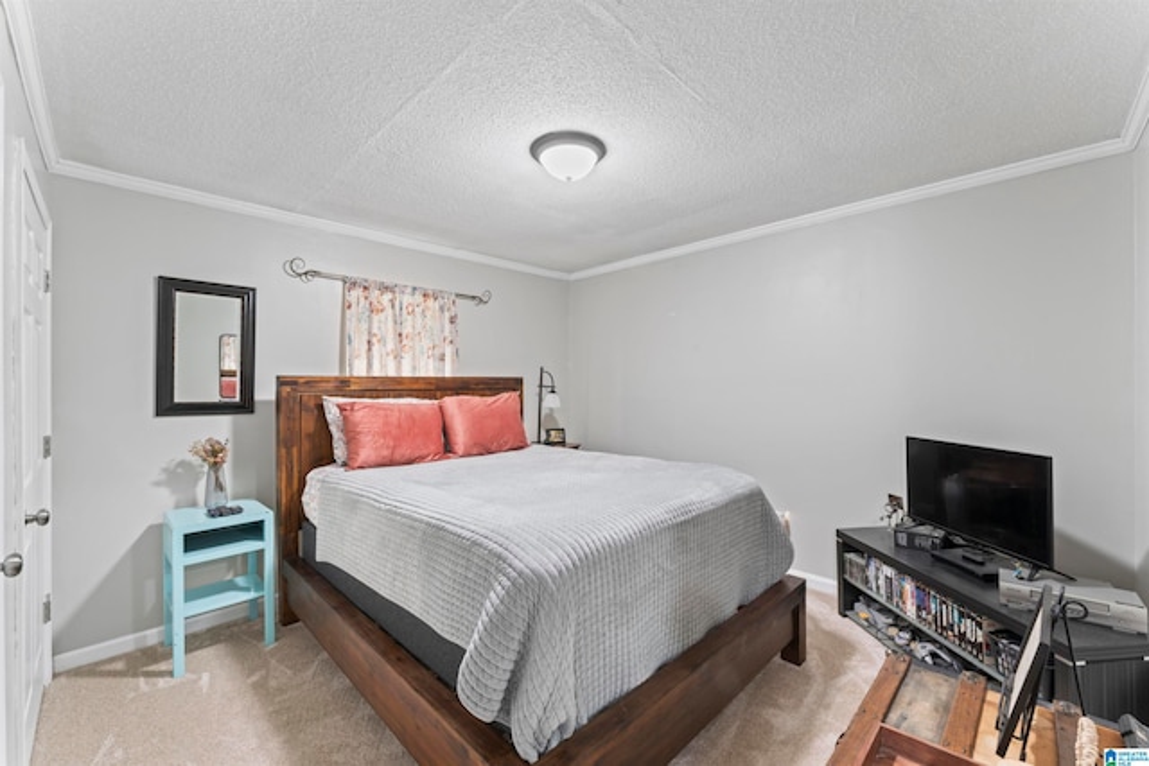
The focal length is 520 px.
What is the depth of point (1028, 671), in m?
1.074
